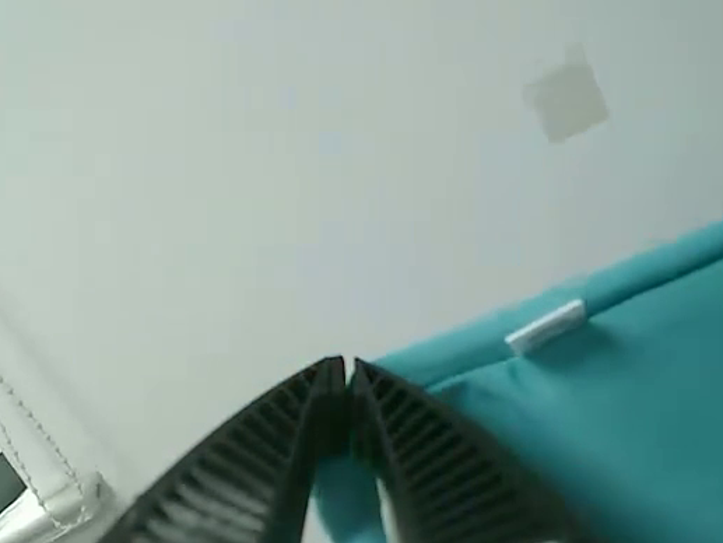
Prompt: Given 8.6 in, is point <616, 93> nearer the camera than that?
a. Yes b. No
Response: b. No

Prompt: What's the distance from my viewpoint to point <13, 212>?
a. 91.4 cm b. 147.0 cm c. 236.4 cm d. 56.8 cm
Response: d. 56.8 cm

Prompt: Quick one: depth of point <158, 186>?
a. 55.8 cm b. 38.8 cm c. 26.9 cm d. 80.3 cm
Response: a. 55.8 cm

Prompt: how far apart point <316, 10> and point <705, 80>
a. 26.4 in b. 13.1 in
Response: b. 13.1 in

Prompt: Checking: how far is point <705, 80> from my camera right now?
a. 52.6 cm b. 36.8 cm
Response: a. 52.6 cm

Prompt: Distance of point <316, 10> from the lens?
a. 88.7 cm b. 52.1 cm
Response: b. 52.1 cm

